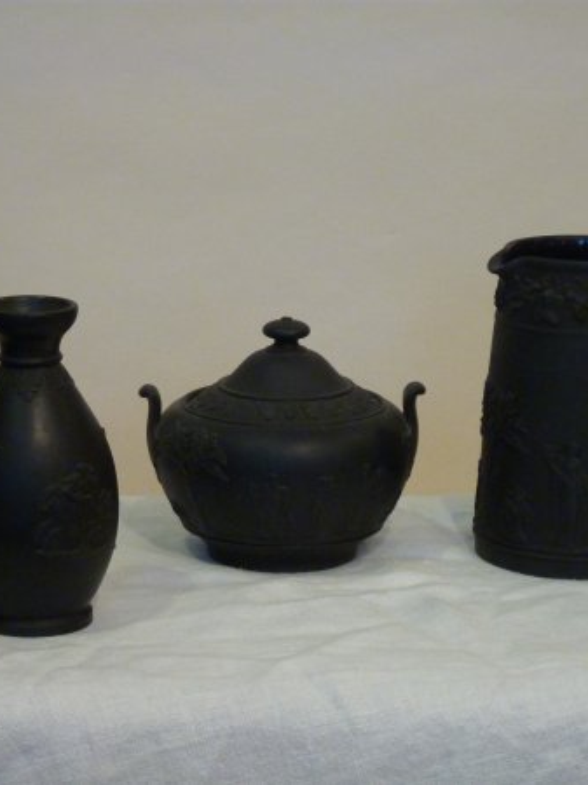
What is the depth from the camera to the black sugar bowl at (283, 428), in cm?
141.2
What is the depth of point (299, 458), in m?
1.35
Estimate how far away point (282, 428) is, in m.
1.35
